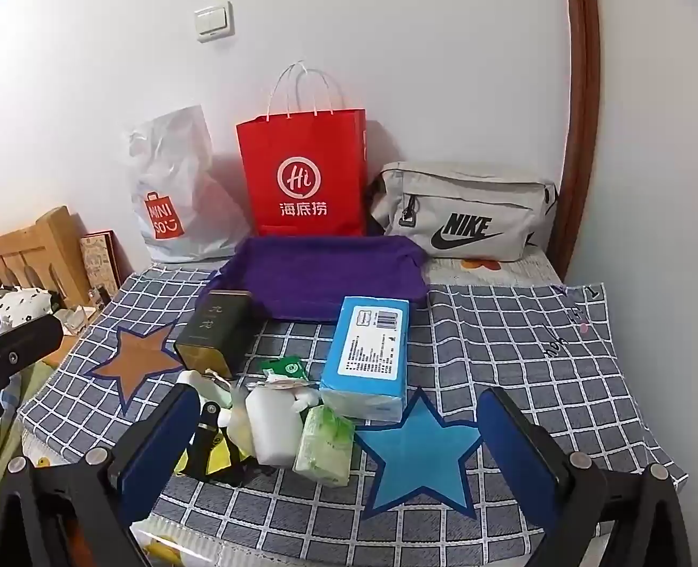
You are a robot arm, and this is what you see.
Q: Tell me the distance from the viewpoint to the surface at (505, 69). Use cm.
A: 53.0 cm.
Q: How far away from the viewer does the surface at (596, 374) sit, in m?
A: 0.360 m.
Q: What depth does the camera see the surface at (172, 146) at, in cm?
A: 50.0 cm.
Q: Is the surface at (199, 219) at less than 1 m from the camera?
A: Yes.
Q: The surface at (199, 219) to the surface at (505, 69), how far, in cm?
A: 70.5 cm.
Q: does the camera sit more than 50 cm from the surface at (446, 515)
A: No.
